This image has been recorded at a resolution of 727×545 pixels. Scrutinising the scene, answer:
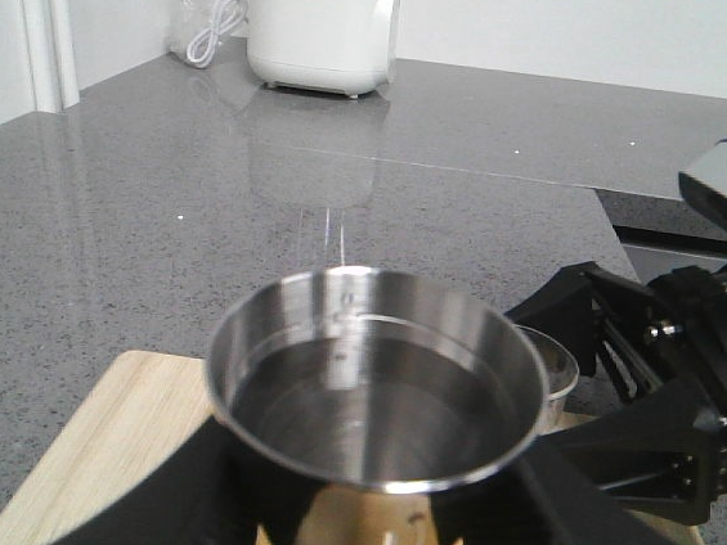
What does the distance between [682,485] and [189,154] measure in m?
0.540

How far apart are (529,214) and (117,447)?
1.440 feet

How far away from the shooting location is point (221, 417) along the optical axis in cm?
8.4

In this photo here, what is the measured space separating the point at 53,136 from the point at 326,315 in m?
0.634

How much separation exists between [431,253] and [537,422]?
16.80 inches

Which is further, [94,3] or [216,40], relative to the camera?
[216,40]

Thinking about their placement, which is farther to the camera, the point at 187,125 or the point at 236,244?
the point at 187,125

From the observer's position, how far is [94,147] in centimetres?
63.2

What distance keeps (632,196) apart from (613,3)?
1.998 ft

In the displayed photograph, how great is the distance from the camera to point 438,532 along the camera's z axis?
0.275 feet

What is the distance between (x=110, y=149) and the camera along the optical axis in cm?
63.0

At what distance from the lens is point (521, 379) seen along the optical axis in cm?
9.5

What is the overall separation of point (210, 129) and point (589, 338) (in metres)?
0.537

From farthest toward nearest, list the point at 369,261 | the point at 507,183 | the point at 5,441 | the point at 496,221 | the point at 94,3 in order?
the point at 94,3 → the point at 507,183 → the point at 496,221 → the point at 369,261 → the point at 5,441

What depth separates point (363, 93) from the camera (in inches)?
35.91

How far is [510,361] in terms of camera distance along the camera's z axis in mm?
99

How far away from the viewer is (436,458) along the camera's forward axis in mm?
111

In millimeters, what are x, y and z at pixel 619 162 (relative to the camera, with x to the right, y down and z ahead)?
(313, -135, 774)

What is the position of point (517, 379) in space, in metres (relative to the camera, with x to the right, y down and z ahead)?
(0.023, 0.016, 0.096)

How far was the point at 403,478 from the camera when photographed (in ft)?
0.373

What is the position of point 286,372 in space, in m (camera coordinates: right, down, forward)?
(-0.013, 0.017, 0.109)

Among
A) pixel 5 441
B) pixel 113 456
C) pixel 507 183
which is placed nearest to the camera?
pixel 113 456

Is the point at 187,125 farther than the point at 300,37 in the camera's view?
No
